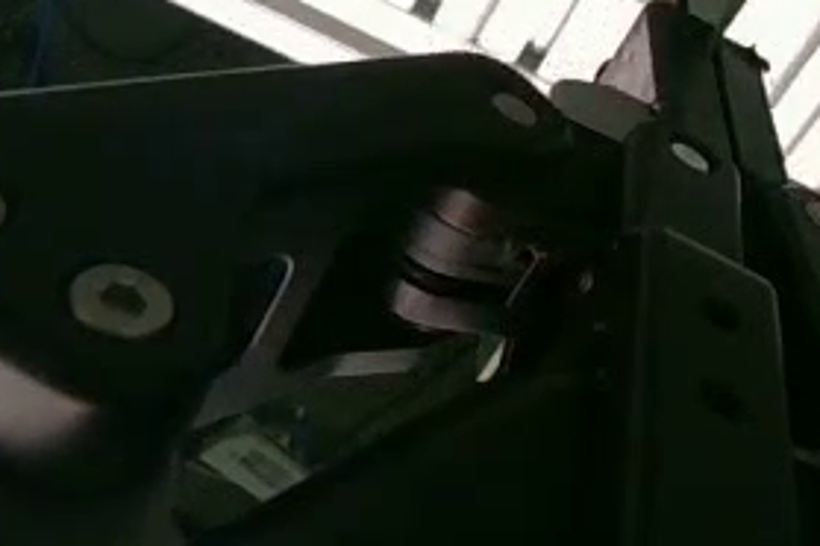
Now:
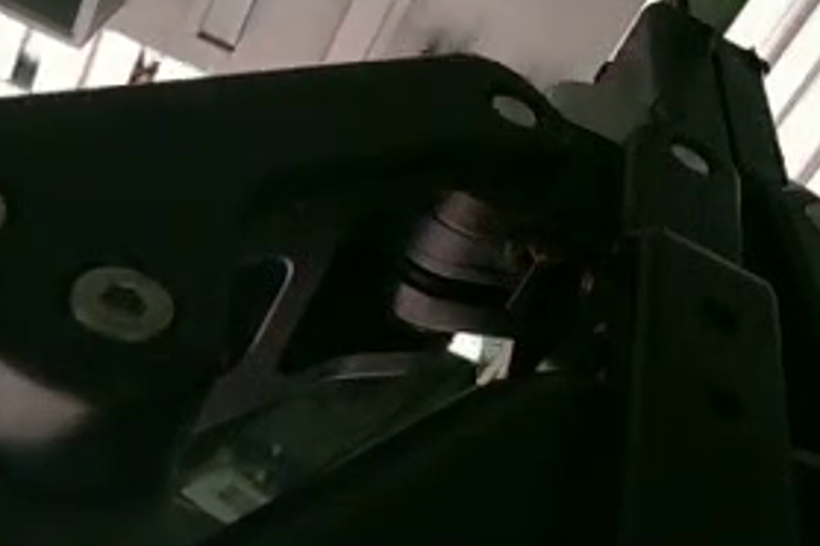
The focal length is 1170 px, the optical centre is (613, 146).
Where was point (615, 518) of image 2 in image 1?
on the gripper
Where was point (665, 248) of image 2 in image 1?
on the gripper
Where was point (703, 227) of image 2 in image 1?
on the gripper
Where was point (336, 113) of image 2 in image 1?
on the gripper
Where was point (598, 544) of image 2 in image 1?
on the gripper
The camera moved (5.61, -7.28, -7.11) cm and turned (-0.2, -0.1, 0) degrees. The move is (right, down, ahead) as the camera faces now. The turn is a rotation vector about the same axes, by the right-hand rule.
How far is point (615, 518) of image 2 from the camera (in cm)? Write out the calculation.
Match in image 1: it moves with the camera, so can't triangulate
Depth by eye ≈ 7.2 cm
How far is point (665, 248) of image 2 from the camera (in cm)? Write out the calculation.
Match in image 1: it moves with the camera, so can't triangulate
Depth by eye ≈ 10.0 cm
